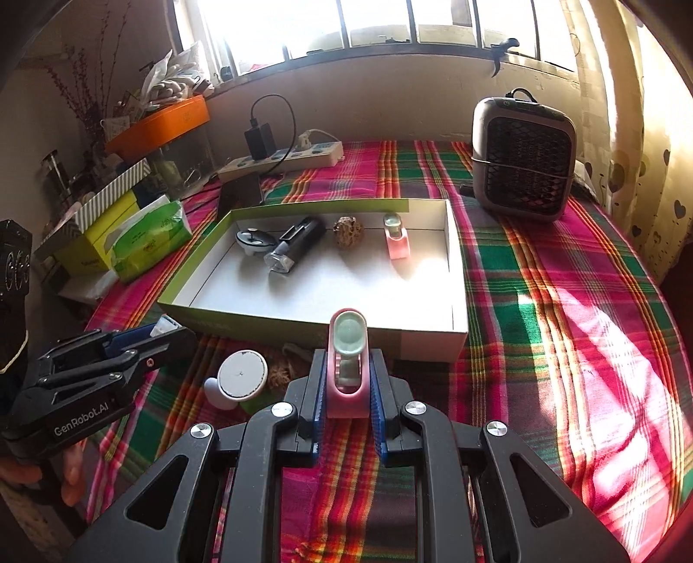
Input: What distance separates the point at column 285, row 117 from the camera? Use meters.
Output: Estimated at 0.510 m.
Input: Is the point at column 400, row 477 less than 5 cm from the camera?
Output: No.
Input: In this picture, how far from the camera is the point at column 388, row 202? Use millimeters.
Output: Estimated at 240 mm.
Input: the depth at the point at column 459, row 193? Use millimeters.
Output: 304 mm from the camera.
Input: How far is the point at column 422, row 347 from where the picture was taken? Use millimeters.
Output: Estimated at 148 mm.
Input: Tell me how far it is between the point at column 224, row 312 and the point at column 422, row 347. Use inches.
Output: About 5.1 in apart.
